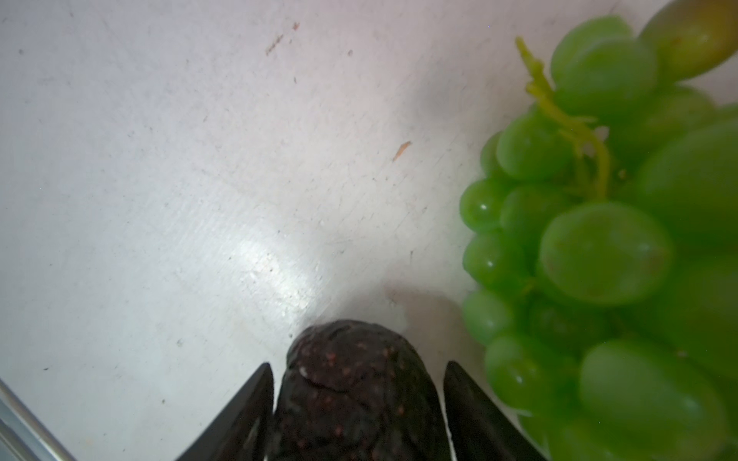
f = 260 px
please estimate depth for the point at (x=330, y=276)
approximately 0.111 meters
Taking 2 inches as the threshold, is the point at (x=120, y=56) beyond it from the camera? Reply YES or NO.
YES
